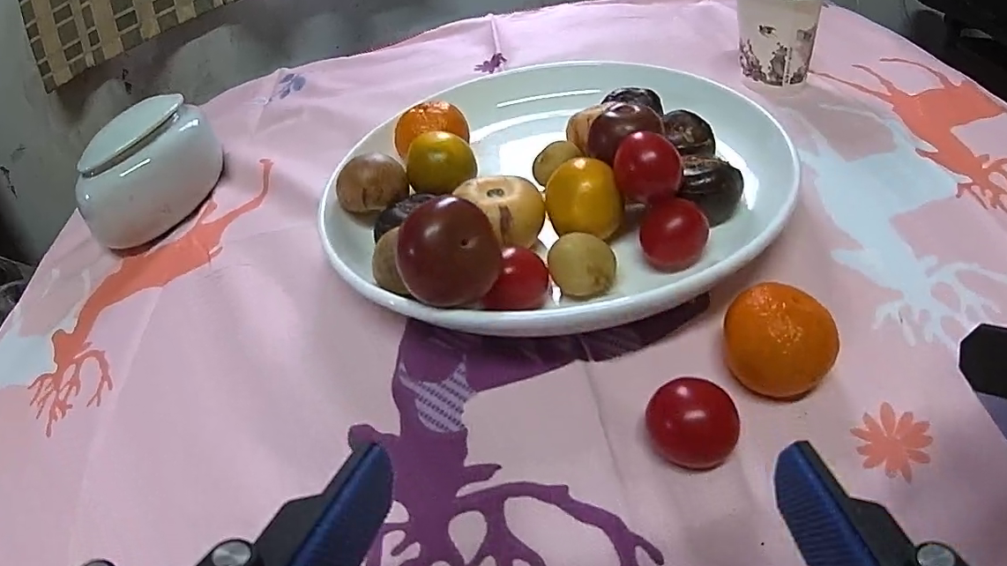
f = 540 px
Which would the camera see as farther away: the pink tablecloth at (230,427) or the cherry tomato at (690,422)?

The pink tablecloth

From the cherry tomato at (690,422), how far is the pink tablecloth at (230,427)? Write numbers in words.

Nineteen centimetres

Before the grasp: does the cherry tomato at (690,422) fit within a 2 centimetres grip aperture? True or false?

False

